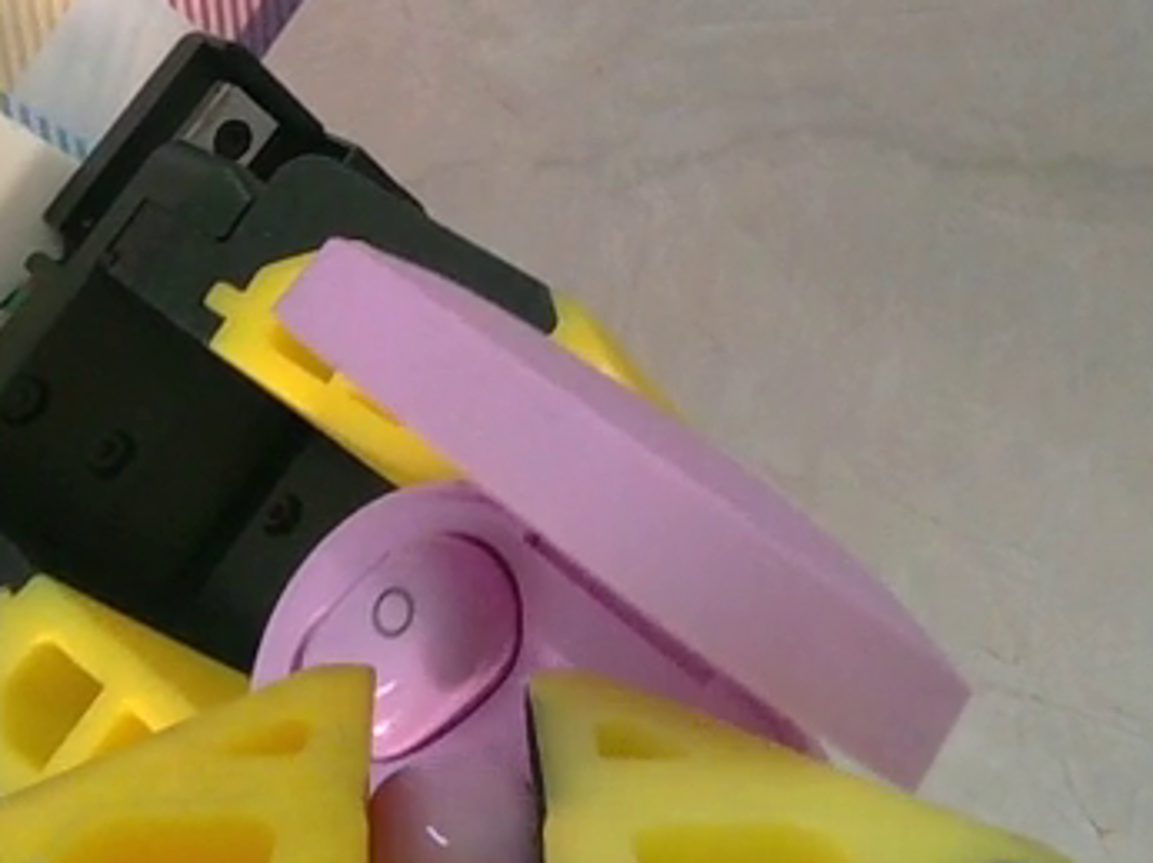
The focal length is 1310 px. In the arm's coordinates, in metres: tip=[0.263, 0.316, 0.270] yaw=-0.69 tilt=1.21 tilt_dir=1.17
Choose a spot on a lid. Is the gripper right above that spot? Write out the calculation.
Lid: at (618, 474)
Going straight down, the gripper lands at: (455, 738)
Offset right in the picture ~ 0.023 m
Offset up in the picture ~ 0.008 m
Picture right, in the arm's axes = (cos(yaw), sin(yaw)) = (cos(-0.69), sin(-0.69)) = (0.771, -0.637)
Picture up, in the arm's axes = (-sin(yaw), cos(yaw)) = (0.637, 0.771)
Move = offset right * picture right + offset up * picture up = 0.023 * (0.771, -0.637) + 0.008 * (0.637, 0.771) = (0.023, -0.008) m
Target = tip + move = (0.263, 0.316) + (0.023, -0.008) = (0.286, 0.308) m
Distance to move = sqrt(0.023**2 + (-0.008)**2) = 0.024 m
Lined up (within 0.02 m)? 0.024 >= 0.02, so no
